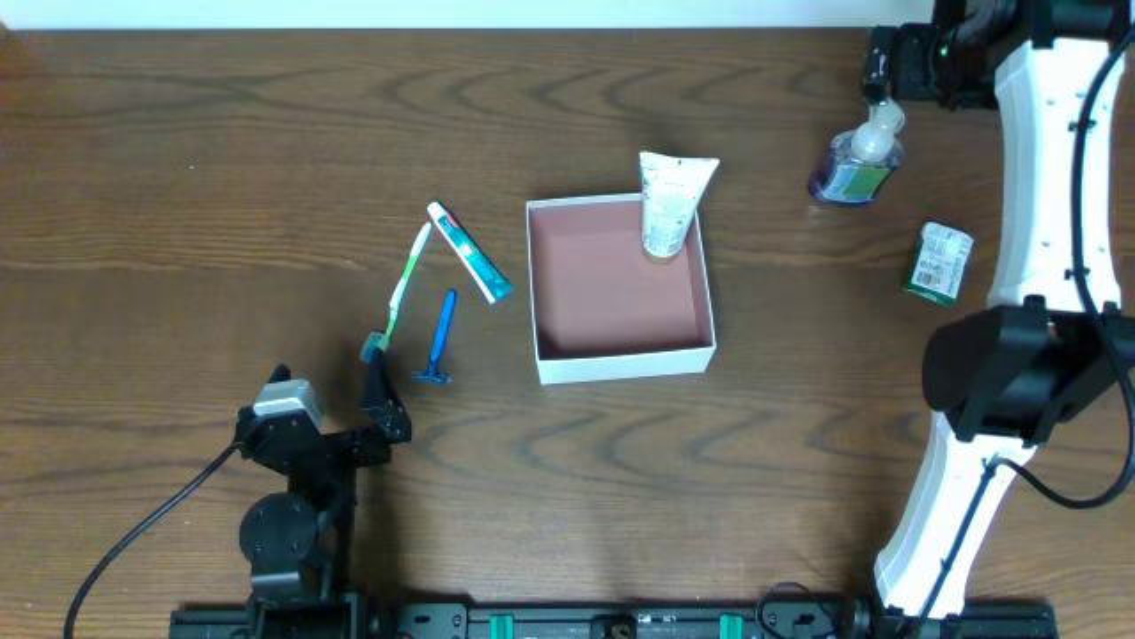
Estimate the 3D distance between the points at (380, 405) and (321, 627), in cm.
18.0
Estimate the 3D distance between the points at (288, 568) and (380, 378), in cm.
19.2
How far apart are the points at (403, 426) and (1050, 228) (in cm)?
52.5
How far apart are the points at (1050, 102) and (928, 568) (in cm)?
36.3
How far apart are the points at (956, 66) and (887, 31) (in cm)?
8.6
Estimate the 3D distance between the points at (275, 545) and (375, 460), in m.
0.154
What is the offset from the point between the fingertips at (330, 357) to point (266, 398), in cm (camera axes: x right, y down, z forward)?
-4.8, 3.5, -3.3
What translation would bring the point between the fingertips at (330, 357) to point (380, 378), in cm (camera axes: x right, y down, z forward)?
5.6, 1.7, -4.1
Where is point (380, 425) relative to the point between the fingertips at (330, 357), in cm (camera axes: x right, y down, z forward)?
5.9, 5.7, -5.3
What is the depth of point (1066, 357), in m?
0.553
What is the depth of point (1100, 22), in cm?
52.1
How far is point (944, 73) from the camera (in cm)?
67.7
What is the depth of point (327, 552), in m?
0.630
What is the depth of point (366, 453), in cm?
71.4
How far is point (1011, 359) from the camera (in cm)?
50.6
